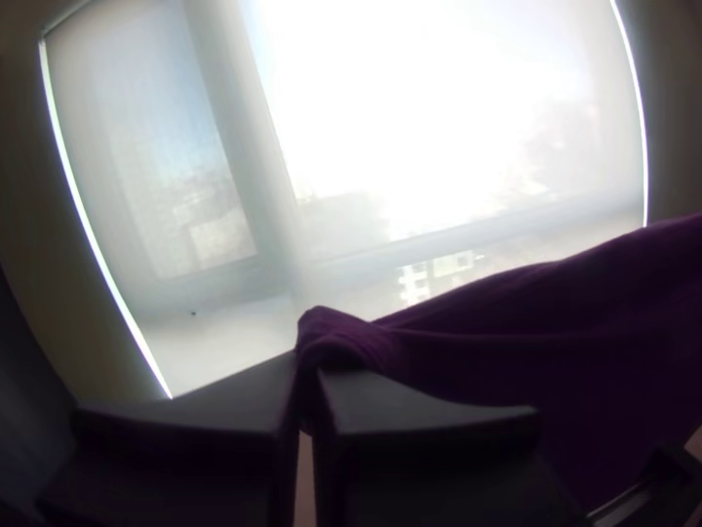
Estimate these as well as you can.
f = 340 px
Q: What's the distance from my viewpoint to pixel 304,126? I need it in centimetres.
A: About 78.6 cm from the camera.
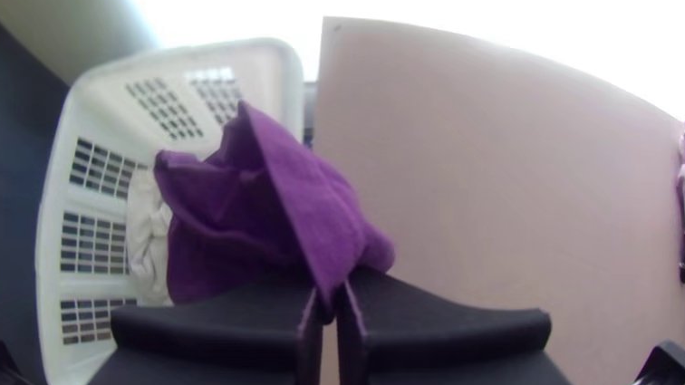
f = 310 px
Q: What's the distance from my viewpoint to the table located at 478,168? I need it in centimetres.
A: About 36.5 cm from the camera.
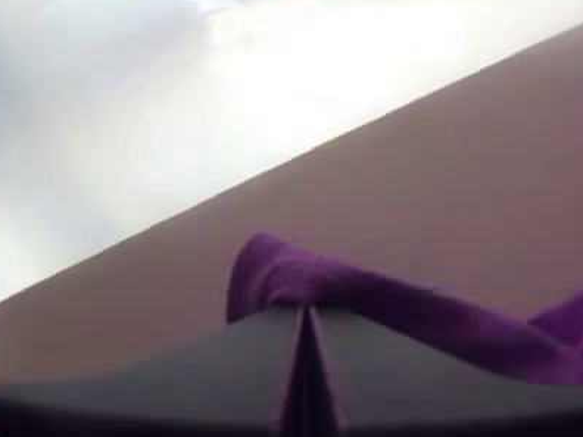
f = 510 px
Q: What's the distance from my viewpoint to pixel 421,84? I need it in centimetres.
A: About 81.2 cm from the camera.
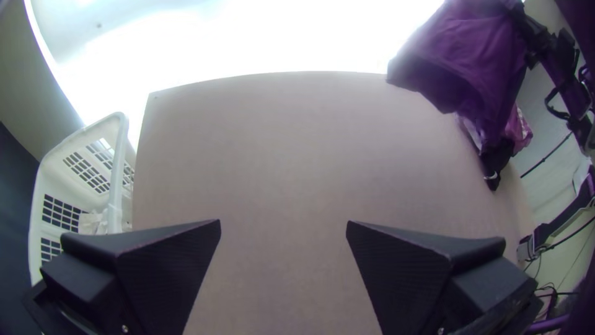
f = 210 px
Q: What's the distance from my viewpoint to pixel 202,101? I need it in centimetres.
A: About 41.4 cm from the camera.
